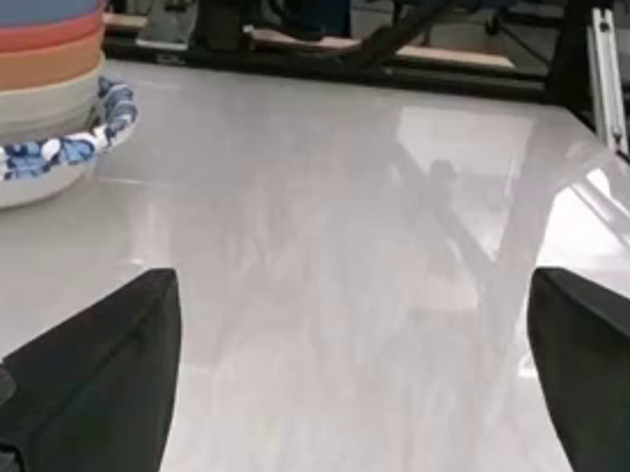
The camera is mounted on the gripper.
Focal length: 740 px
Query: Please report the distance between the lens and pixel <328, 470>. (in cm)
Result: 32.7 centimetres
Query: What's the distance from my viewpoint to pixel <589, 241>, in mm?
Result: 575 millimetres
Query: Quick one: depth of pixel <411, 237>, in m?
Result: 0.538 metres
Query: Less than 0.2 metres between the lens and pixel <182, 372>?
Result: no
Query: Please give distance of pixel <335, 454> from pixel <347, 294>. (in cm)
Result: 13.7 centimetres
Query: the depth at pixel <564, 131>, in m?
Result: 0.830 metres
